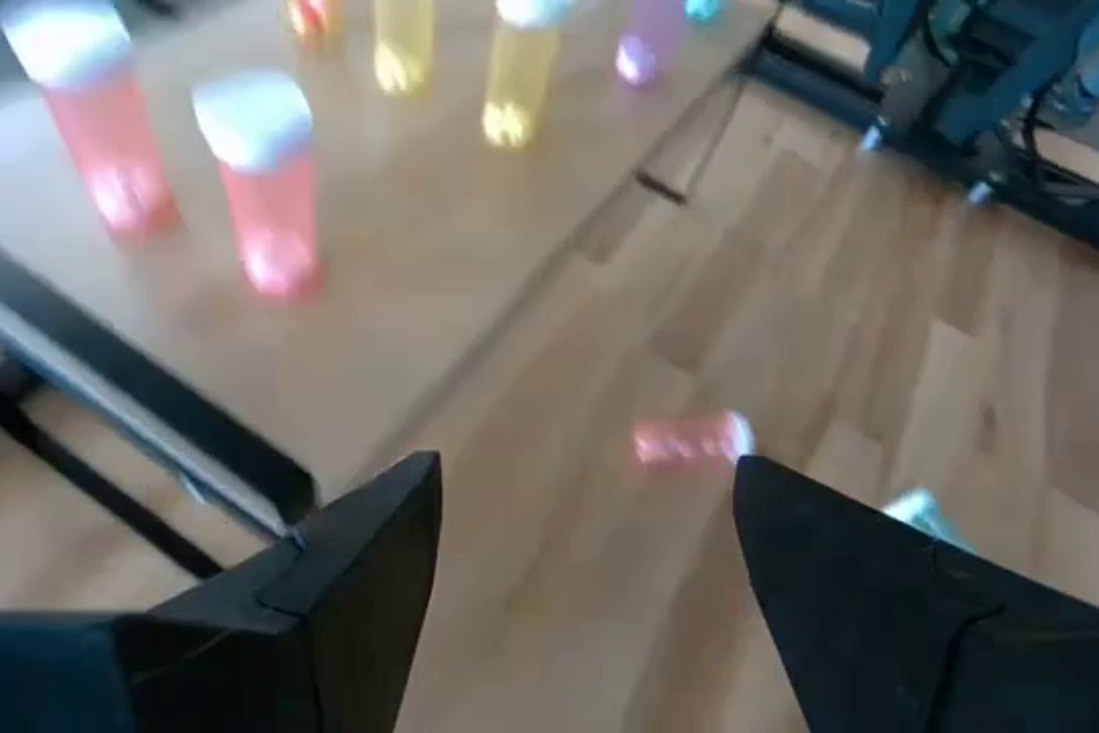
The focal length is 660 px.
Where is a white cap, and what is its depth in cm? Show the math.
Position in the image: (249, 104)
Edge pixels: (205, 135), (306, 105)
Size in the image = sqrt((306 - 205)**2 + (135 - 105)**2) = 105 px
Actual size ~ 2.5 cm
Depth = focal length * actual size / size in the image = 660 * 2.5 / 105 = 15.7 cm
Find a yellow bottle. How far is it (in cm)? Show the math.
Position in the image: (395, 33)
Edge pixels: (375, 47), (432, 47)
Size in the image = 432 - 375 = 57 px
Actual size ~ 2.4 cm
Depth = focal length * actual size / size in the image = 660 * 2.4 / 57 = 27.8 cm
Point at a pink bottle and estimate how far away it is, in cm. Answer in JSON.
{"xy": [70, 39], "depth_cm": 16.3}
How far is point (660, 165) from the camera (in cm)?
53.1
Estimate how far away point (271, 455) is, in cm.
14.2
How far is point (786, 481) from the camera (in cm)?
9.3
